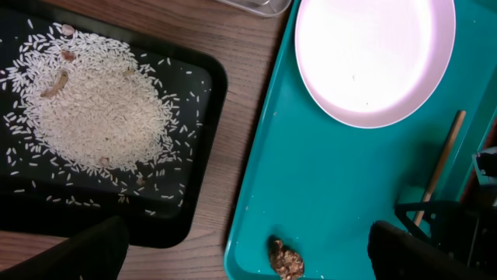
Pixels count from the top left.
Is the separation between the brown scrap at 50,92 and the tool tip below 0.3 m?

yes

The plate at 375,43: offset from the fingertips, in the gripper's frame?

right by 0.140 m, up by 0.046 m, forward by 0.227 m

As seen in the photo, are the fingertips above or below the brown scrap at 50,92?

below

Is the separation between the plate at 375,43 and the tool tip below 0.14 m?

no

